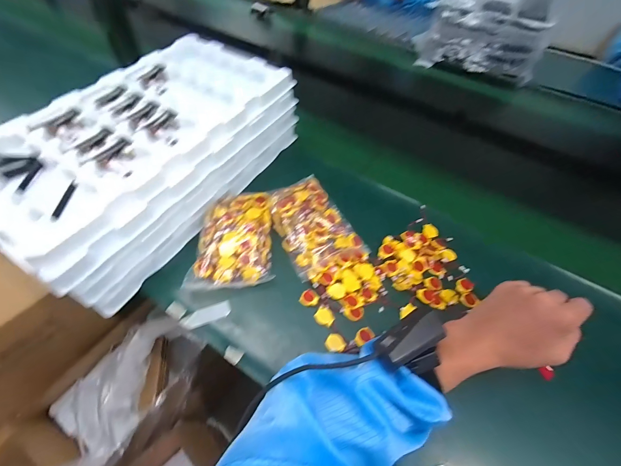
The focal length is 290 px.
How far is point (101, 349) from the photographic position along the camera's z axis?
2.380ft

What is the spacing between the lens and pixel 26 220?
303mm

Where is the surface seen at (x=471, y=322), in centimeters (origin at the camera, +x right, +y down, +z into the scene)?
(18.0, 10.0, 32.0)

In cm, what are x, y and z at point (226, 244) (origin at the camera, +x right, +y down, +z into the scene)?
(-11.8, 1.6, 39.9)

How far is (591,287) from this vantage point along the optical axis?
0.382 meters

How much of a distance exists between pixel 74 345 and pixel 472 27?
1.325 metres

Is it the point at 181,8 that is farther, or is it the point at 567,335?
the point at 181,8

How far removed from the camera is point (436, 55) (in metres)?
0.851

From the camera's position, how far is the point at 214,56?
1.644ft

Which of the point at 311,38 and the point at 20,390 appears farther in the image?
the point at 311,38

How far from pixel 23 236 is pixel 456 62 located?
3.346ft

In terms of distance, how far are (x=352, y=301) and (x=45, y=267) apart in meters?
0.341

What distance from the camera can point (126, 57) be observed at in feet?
1.906

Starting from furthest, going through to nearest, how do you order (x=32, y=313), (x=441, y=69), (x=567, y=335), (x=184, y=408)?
(x=441, y=69), (x=184, y=408), (x=32, y=313), (x=567, y=335)

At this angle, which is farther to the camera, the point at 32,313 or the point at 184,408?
the point at 184,408

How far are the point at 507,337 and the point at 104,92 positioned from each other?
2.062 feet

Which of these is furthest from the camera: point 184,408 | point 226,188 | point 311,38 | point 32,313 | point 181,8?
point 311,38

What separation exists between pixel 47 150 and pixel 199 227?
20.2 centimetres

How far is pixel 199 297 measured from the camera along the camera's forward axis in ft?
1.284

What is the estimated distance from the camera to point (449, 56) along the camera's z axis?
830 millimetres

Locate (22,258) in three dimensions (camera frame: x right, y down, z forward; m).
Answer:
(-0.298, 0.026, 0.295)

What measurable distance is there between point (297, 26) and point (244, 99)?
2.700 feet

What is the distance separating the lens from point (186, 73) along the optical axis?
472mm
